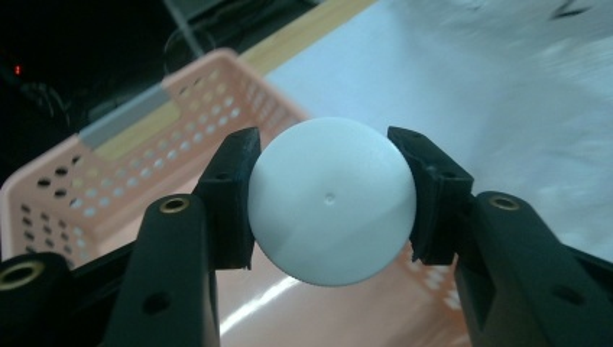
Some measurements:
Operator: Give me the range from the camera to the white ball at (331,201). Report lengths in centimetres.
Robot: Roughly 8.9 centimeters
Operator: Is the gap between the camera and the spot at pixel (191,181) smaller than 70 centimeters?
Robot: Yes
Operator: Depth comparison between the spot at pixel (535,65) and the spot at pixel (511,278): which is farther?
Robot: The spot at pixel (535,65)
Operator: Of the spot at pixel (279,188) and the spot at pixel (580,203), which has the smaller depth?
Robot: The spot at pixel (279,188)
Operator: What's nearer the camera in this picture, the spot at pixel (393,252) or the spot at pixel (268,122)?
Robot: The spot at pixel (393,252)
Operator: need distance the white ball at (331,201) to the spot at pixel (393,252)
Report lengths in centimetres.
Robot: Roughly 2.2 centimeters
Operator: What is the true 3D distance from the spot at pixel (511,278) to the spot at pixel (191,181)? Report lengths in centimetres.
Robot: Roughly 29.5 centimeters
